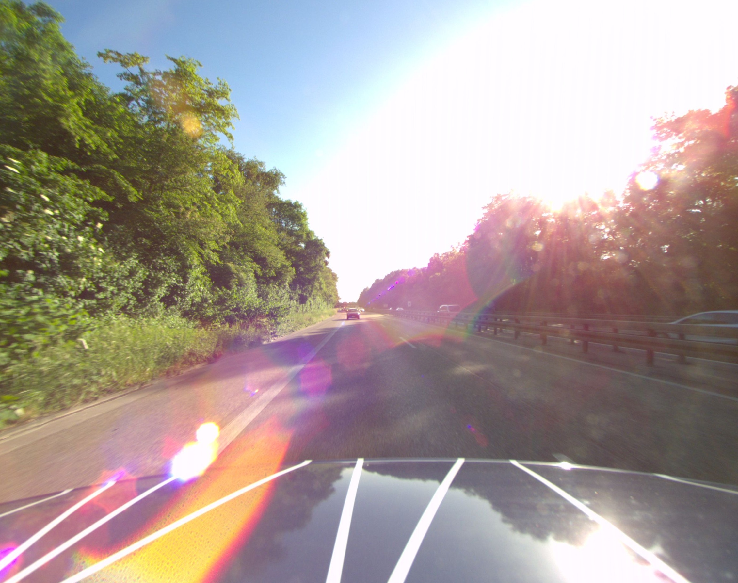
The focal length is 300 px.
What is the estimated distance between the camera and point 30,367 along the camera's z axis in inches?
169

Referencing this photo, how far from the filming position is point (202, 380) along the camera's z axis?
7.10m

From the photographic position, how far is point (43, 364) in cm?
469

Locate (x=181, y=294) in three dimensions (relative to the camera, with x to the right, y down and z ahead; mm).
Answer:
(-9250, 137, 13777)

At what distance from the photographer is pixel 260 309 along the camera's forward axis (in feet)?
51.8

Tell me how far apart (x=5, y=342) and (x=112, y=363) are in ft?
7.76

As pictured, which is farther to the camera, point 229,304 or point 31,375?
point 229,304

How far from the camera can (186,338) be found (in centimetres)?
905

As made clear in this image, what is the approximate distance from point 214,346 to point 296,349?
3.28m

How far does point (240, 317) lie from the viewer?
14.7 m

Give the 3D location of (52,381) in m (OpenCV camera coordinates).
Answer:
(-5.26, 1.46, 4.50)

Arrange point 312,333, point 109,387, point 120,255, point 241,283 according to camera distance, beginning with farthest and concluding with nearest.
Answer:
point 241,283 > point 312,333 > point 120,255 > point 109,387

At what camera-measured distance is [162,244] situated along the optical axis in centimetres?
1221

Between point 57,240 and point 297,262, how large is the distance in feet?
95.0

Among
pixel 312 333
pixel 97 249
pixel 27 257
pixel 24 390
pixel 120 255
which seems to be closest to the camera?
pixel 24 390

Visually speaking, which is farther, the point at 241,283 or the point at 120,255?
the point at 241,283

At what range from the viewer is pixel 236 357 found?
10.9 metres

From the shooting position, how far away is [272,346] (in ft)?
44.5

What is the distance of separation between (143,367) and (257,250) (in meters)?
23.6

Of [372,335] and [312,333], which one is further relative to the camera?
[312,333]

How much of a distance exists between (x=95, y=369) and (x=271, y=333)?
10020 millimetres

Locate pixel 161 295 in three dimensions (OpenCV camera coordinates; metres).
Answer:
(-8.94, 0.16, 12.03)

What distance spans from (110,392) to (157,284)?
24.5ft
